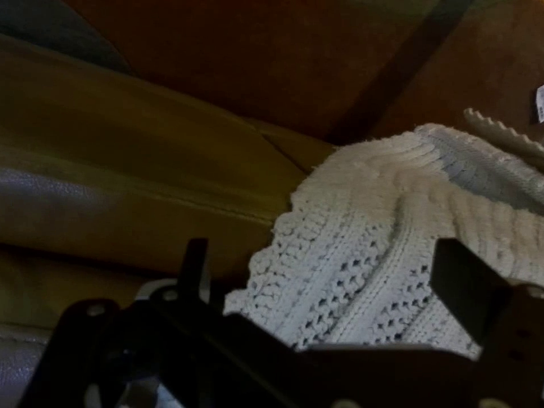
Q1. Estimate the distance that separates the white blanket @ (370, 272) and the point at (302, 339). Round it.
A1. 6 cm

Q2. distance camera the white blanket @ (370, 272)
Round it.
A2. 28 cm

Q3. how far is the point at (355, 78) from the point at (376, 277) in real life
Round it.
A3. 79 cm

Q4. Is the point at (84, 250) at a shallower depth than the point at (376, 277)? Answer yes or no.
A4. Yes

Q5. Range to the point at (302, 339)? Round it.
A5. 26 cm

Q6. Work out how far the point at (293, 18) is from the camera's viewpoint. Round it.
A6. 88 cm

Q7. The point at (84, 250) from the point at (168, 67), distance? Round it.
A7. 71 cm

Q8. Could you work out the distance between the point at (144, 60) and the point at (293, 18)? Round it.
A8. 32 cm

